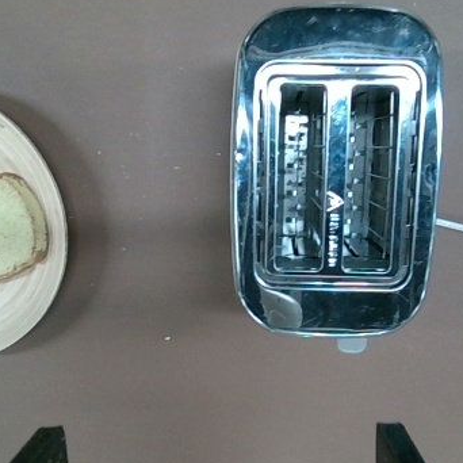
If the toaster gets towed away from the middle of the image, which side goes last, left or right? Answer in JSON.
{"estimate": "left"}
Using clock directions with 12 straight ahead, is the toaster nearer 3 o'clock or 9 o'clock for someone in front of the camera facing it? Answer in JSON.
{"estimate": "9 o'clock"}
